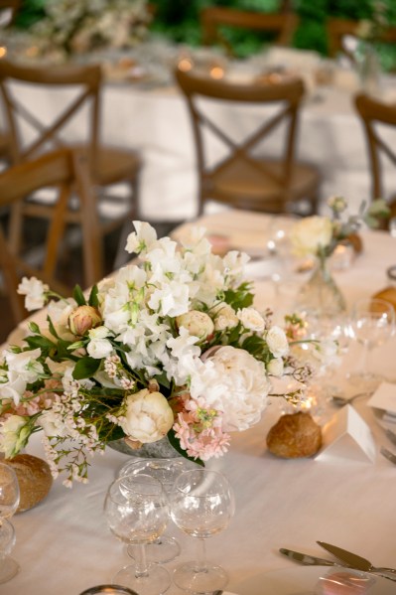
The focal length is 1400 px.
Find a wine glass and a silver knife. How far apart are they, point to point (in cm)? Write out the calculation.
Wine glass: pixel (167, 482), depth: about 195.2 cm
Silver knife: pixel (308, 558), depth: about 193.6 cm
Gap in the image plane: about 22.1 cm
Depth gap = 195.2 - 193.6 = 1.6 cm
Total distance = sqrt(gap in the image plane^2 + depth gap^2) = sqrt(22.1^2 + 1.6^2) = 22.2 cm
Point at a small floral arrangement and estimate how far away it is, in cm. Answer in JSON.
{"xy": [333, 227], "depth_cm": 250.8}
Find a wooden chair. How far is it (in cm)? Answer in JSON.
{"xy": [241, 159], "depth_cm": 418.5}
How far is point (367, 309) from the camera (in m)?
2.431
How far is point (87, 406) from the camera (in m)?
1.939
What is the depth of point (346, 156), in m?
4.234
